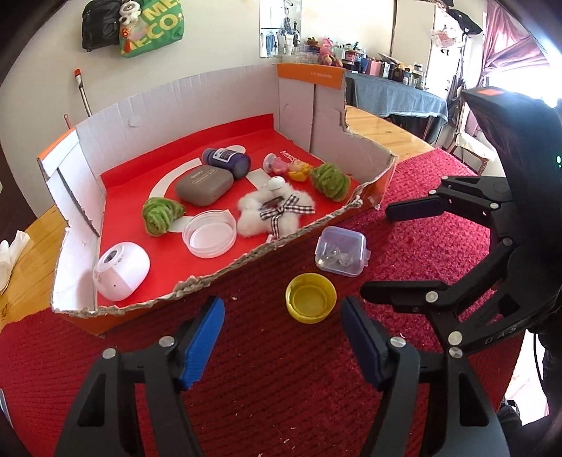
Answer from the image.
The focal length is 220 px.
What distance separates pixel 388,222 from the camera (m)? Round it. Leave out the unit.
0.18
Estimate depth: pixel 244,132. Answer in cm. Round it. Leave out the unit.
27
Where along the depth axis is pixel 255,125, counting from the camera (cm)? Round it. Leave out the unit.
27
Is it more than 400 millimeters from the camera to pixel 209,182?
no
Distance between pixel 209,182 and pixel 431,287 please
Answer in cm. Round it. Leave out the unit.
19
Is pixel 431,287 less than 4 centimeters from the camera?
no
